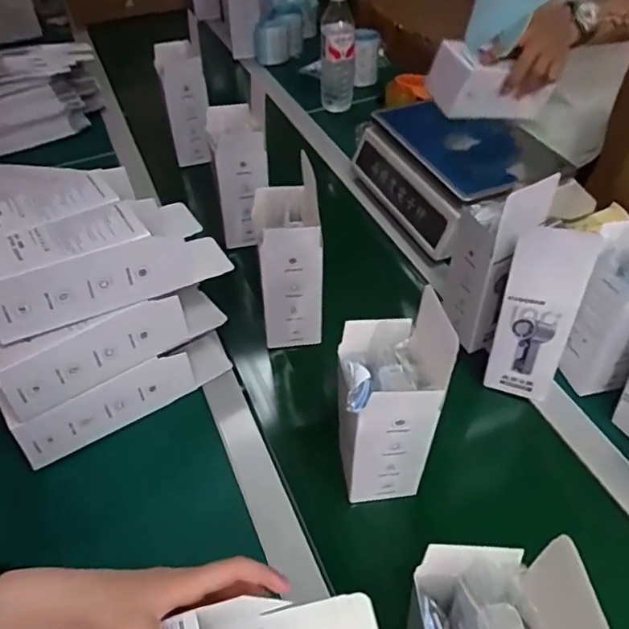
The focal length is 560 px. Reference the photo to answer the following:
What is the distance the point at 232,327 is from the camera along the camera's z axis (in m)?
0.967

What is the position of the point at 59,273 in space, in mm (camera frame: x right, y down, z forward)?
(-238, -39, 527)

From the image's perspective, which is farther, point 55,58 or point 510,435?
point 55,58

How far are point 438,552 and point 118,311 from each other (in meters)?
0.389

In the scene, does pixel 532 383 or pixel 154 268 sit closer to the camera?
pixel 154 268

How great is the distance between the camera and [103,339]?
58.4 cm

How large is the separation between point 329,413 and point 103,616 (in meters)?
0.516

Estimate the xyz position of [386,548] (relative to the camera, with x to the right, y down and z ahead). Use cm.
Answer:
(10.9, 35.5, 85.4)

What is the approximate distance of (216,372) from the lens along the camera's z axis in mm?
691

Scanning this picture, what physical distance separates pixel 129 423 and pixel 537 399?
476 mm

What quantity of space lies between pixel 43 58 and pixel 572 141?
97.0 cm

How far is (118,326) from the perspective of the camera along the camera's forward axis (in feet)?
1.933

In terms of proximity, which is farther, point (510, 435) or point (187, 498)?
point (510, 435)

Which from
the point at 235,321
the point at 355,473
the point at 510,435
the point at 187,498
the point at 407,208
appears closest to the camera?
the point at 355,473

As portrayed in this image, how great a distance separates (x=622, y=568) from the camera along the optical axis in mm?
647

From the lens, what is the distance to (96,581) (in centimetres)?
36.5

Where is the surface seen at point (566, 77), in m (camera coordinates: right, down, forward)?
(0.386, -0.363, 0.862)

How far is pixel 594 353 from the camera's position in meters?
0.625

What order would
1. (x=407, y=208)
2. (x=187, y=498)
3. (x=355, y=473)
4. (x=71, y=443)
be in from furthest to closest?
(x=407, y=208)
(x=187, y=498)
(x=71, y=443)
(x=355, y=473)

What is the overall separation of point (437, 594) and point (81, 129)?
1.057 m

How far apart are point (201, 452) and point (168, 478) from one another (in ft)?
0.169

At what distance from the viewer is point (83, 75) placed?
110.9 cm

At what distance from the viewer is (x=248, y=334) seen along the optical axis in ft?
3.223
